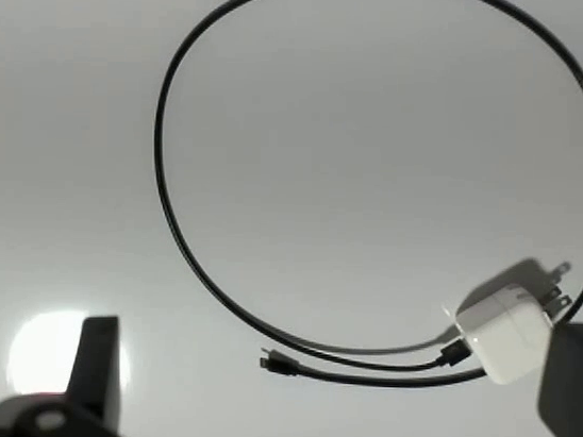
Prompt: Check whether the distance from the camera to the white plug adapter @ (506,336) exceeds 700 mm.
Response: no

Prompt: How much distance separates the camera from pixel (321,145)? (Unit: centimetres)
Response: 45.2

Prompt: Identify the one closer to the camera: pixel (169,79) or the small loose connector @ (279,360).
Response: pixel (169,79)

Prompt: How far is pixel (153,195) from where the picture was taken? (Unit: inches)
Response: 17.7

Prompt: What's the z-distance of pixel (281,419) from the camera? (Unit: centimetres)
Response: 50.8

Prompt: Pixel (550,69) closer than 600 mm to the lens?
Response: yes

